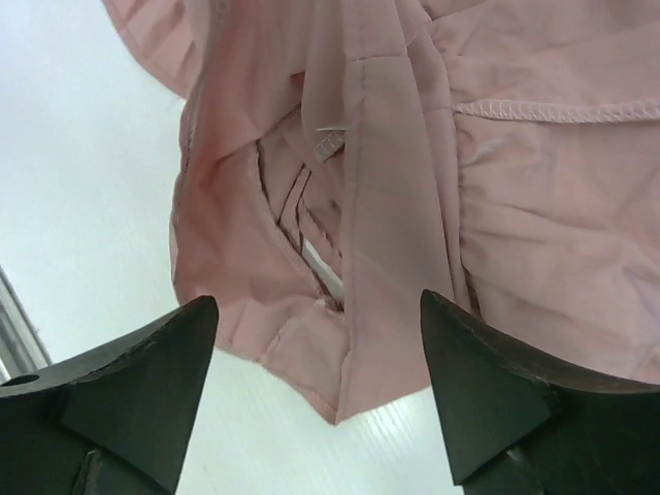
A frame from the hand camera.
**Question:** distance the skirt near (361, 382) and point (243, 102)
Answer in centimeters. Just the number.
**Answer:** 15.7

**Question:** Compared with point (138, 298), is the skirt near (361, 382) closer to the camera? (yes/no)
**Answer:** yes

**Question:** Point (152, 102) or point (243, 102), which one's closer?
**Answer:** point (243, 102)

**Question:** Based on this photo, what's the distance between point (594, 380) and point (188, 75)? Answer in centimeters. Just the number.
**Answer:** 25.8

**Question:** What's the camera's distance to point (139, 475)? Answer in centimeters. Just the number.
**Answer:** 8.8

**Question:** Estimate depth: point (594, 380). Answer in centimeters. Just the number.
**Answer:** 7.0

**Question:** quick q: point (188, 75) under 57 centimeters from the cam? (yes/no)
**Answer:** yes

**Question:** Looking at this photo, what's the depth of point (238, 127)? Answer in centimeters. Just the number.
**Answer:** 21.8

